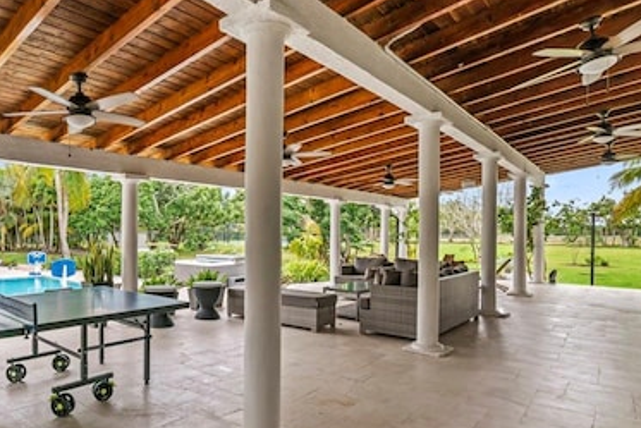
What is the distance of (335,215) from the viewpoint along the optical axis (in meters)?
13.4

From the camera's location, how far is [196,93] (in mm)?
5133

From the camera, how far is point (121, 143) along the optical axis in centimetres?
674

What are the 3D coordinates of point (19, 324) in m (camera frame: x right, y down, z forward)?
(-2.17, 0.79, 2.83)

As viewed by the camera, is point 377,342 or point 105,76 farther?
point 377,342

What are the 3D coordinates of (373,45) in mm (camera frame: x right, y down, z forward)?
(428, -1546, 4394)

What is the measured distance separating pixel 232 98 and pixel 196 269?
8286 mm

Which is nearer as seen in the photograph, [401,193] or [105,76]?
[105,76]

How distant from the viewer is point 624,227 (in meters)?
18.3

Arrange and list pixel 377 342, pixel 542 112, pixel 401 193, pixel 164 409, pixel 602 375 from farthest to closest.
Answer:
pixel 401 193 → pixel 542 112 → pixel 377 342 → pixel 602 375 → pixel 164 409

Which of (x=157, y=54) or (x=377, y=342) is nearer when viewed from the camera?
(x=157, y=54)

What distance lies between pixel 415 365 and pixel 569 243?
574 inches

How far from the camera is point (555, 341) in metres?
6.95

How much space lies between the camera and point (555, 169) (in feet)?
47.7

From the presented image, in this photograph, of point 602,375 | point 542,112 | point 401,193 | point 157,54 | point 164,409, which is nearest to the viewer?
point 164,409

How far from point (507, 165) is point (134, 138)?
755cm

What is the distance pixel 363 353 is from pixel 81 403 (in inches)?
134

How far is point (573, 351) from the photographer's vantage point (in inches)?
251

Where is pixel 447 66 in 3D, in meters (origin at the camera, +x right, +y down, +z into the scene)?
(1.34, -1.65, 5.51)

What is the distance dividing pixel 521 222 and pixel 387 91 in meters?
7.83

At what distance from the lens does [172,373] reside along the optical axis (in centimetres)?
451

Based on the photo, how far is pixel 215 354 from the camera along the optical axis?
531 cm

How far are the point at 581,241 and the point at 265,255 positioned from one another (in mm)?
17683
